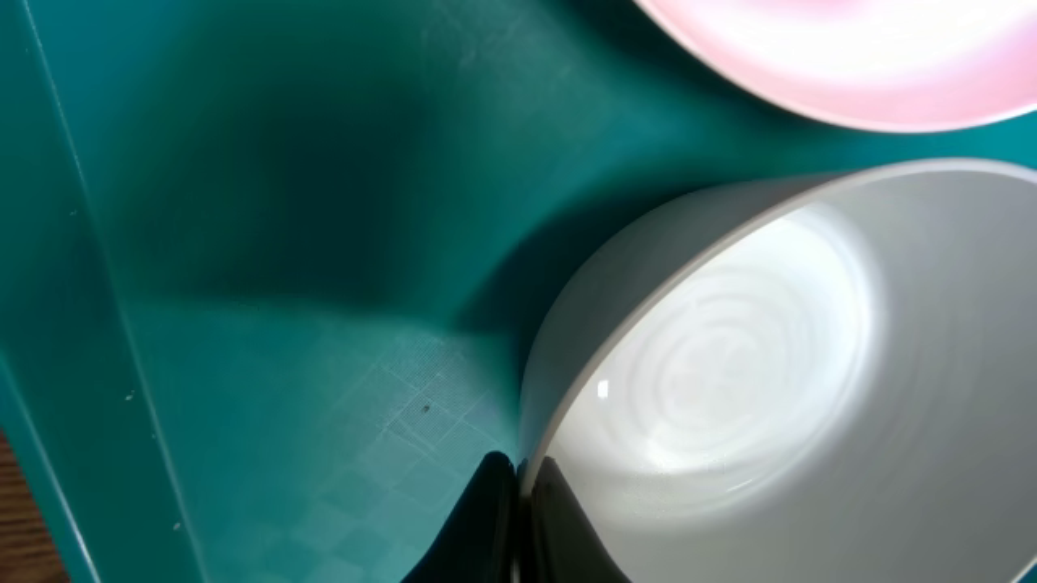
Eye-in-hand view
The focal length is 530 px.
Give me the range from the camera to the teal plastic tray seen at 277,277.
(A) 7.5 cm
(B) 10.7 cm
(B) 10.7 cm
